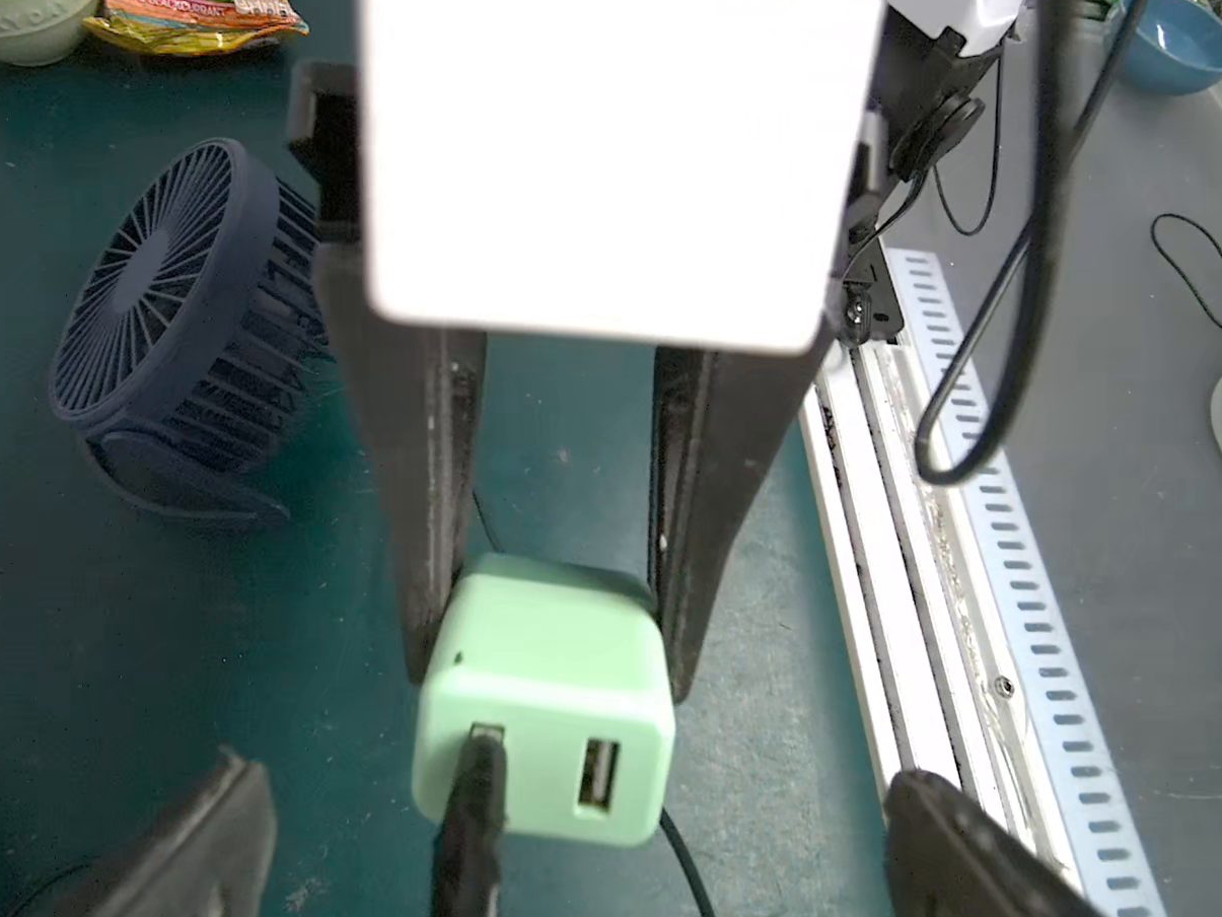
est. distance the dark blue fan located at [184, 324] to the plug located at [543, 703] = 21.6 centimetres.
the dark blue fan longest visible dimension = 16.6 centimetres.
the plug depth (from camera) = 10.5 centimetres.
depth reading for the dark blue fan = 25.1 centimetres.
